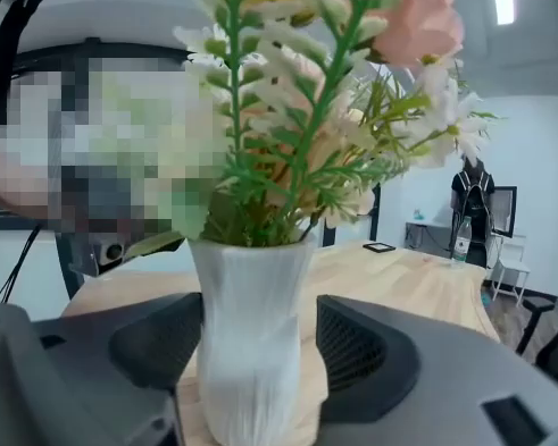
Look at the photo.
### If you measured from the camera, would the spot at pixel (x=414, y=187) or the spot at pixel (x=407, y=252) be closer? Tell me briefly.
The nearer one is the spot at pixel (x=407, y=252).

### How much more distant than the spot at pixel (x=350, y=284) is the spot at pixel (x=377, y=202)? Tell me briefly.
The spot at pixel (x=377, y=202) is 1.40 m farther back.

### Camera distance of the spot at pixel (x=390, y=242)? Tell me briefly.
Maybe 1.87 m.

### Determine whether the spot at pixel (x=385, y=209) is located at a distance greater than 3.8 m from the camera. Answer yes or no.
No.

